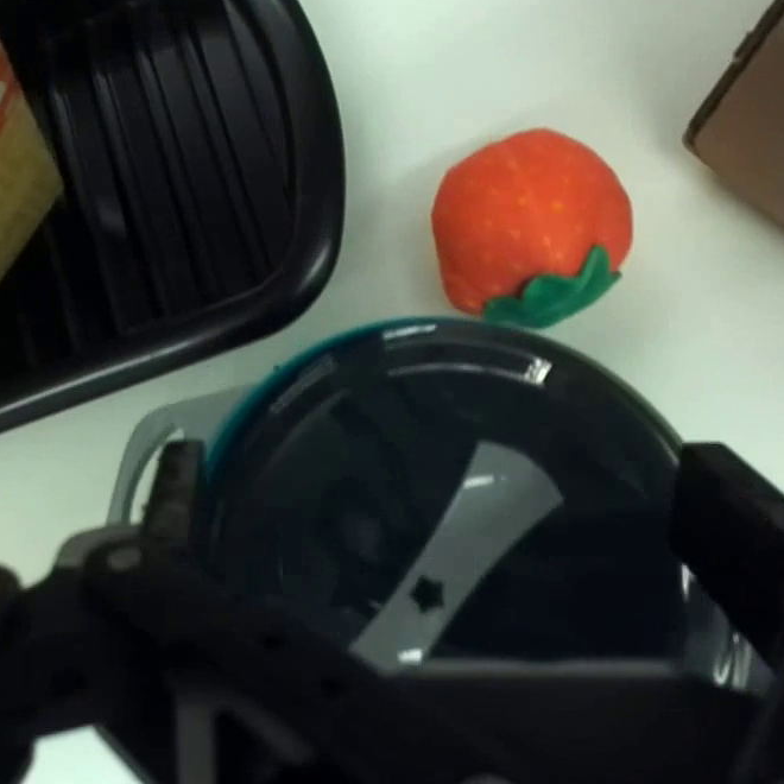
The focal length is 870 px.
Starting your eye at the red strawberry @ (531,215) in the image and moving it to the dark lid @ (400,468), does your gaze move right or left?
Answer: left
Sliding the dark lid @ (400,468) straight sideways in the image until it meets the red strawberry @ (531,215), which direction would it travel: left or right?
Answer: right
